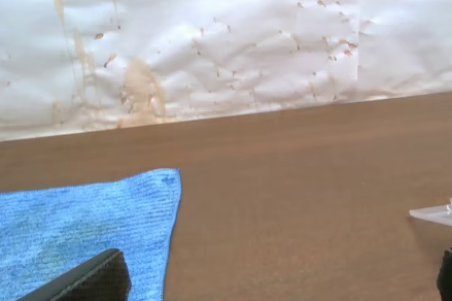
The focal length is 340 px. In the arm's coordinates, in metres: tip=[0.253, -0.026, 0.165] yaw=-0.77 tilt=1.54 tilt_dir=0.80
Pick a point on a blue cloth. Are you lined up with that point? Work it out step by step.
Blue cloth: pixel (27, 233)
Where the gripper would land if it went straight down: below the image
Gap right in the image ≈ -0.291 m
Gap up in the image ≈ 0.187 m
Image right, in the arm's axes = (cos(yaw), sin(yaw)) = (cos(-0.77), sin(-0.77)) = (0.718, -0.696)
Image up, in the arm's axes = (-sin(yaw), cos(yaw)) = (0.696, 0.718)
Move = gap right × image right + gap up × image up = -0.291 × (0.718, -0.696) + 0.187 × (0.696, 0.718) = (-0.079, 0.337) m
New position = tip + move = (0.253, -0.026) + (-0.079, 0.337) = (0.174, 0.311) m
Length of the move = √((-0.079)² + 0.337²) = 0.346 m
Lined up (within 0.02 m)? 0.346 ≥ 0.02, so no
